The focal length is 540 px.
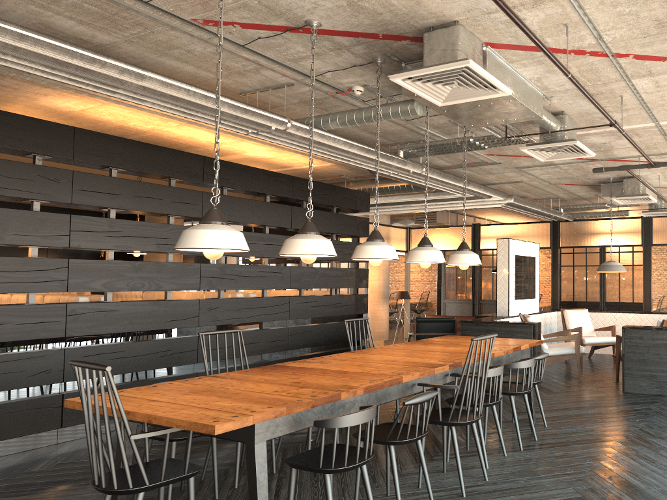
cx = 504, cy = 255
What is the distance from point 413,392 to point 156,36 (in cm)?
306

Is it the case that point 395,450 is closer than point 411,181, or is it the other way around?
point 395,450

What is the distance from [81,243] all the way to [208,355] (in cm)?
168

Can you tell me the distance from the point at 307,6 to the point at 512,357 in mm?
3281

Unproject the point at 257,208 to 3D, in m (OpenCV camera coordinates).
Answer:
(-2.95, -0.56, 6.44)

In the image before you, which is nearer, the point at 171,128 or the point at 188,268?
the point at 188,268

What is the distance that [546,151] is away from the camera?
554 cm

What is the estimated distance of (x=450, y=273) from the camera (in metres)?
14.2

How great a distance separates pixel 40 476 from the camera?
3.85 m

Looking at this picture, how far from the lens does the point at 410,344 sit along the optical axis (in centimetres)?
525

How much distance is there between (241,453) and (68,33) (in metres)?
3.21

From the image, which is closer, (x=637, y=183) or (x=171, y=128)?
(x=171, y=128)

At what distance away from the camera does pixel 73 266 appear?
4.72 metres

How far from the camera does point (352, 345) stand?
5.24 m

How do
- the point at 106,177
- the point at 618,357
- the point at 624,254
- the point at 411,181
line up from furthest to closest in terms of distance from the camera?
1. the point at 624,254
2. the point at 618,357
3. the point at 411,181
4. the point at 106,177

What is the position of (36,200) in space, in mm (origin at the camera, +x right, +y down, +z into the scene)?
(-3937, -458, 4545)

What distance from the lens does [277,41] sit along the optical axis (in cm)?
386

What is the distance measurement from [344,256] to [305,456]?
5.14 meters

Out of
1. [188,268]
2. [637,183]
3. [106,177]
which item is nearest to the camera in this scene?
[106,177]

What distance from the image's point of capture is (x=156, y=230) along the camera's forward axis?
5364 mm

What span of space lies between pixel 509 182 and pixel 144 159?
537 centimetres

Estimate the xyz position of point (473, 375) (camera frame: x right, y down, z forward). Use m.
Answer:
(-0.21, 0.80, 3.59)

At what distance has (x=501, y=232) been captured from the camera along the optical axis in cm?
1240
